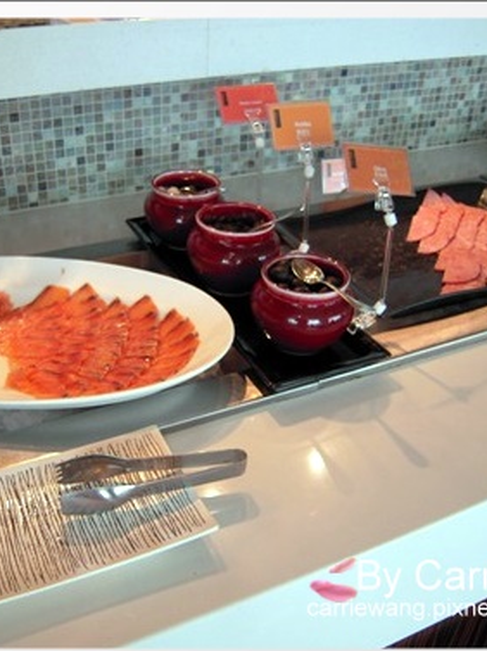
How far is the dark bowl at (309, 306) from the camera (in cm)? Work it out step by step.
Edge pixels: (250, 306), (353, 307)
Physical size: about 15.1 cm
Size in pixels = sqrt((353 - 250)^2 + (307 - 306)^2) = 103 px
Focal length: about 720 px
Distance = focal length * physical size / size in pixels = 720 * 15.1 / 103 = 105.6 cm
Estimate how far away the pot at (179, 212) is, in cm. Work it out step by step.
Edge pixels: (183, 170), (183, 249)
Physical size: about 14.3 cm
Size in pixels = 249 - 170 = 79 px
Distance = focal length * physical size / size in pixels = 720 * 14.3 / 79 = 130.3 cm
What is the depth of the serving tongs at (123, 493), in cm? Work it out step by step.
Edge pixels: (60, 489), (246, 465)
Physical size: about 21.5 cm
Size in pixels = sqrt((246 - 60)^2 + (489 - 465)^2) = 188 px
Distance = focal length * physical size / size in pixels = 720 * 21.5 / 188 = 82.3 cm
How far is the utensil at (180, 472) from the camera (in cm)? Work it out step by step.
Edge pixels: (59, 491), (247, 456)
Physical size: about 22.0 cm
Size in pixels = sqrt((247 - 59)^2 + (491 - 456)^2) = 191 px
Distance = focal length * physical size / size in pixels = 720 * 22.0 / 191 = 82.9 cm
